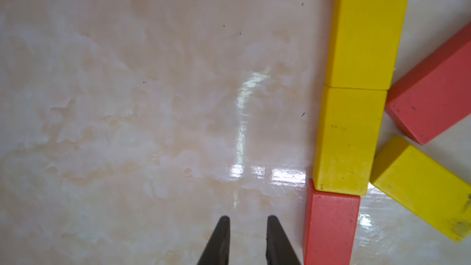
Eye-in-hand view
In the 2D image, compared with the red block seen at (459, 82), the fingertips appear lower.
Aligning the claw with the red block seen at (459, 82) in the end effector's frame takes 101 millimeters to the right and 59 millimeters up.
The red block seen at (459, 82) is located 121 millimeters from the end effector's fingertips.
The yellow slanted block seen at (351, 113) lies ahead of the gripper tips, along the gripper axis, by 32 millimeters.
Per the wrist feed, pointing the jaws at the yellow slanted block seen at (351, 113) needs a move up.
